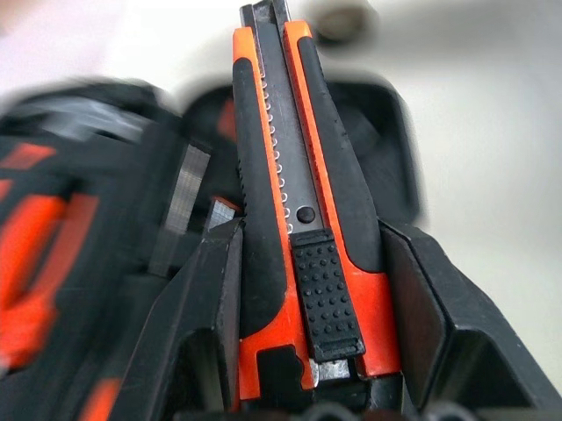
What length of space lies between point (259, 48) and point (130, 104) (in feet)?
0.420

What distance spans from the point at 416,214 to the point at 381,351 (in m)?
0.086

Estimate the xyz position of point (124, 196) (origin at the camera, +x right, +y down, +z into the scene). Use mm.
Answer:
(-80, -7, 176)

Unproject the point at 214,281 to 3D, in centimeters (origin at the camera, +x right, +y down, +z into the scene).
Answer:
(-1.3, 1.4, 6.7)

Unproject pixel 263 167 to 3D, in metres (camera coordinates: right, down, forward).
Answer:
(-0.006, -0.013, 0.103)

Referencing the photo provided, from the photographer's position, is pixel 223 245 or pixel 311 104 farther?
pixel 311 104

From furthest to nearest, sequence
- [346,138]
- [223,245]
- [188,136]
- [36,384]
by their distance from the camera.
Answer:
[188,136] > [36,384] > [346,138] > [223,245]

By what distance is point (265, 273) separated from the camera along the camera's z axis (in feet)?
0.281

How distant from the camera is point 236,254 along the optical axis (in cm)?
8.3

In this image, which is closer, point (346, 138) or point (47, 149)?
point (346, 138)

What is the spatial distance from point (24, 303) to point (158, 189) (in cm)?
7.9

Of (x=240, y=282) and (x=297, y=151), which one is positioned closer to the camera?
(x=240, y=282)

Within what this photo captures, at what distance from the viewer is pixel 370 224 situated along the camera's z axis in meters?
0.091

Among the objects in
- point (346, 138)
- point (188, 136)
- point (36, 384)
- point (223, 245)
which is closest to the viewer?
point (223, 245)

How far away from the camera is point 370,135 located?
0.179 m

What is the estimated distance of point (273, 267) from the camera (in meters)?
0.086

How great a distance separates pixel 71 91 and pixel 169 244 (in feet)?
0.502

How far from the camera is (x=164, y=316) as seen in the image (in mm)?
63

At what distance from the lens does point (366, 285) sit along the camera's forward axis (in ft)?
0.272

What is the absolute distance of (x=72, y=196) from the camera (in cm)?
19.3

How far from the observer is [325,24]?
0.264 metres

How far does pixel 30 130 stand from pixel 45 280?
12.8 cm
